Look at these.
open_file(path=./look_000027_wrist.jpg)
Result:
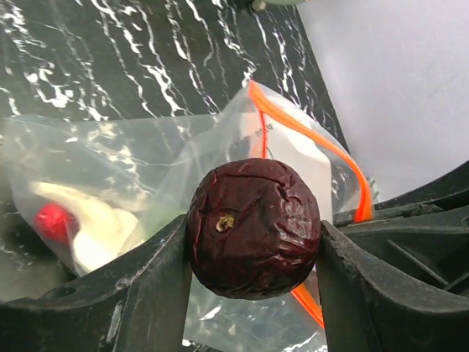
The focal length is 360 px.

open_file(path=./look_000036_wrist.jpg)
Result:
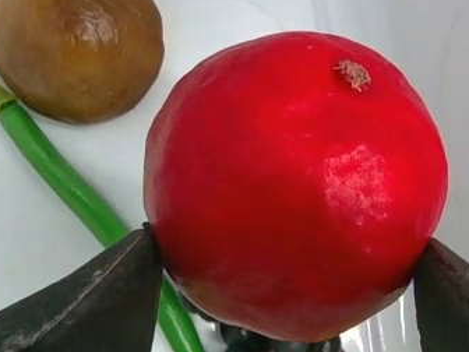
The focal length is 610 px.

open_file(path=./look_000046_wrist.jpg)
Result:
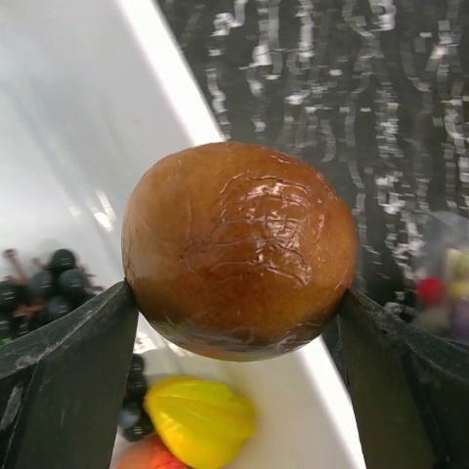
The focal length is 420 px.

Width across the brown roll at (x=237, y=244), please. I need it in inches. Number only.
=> 2.8
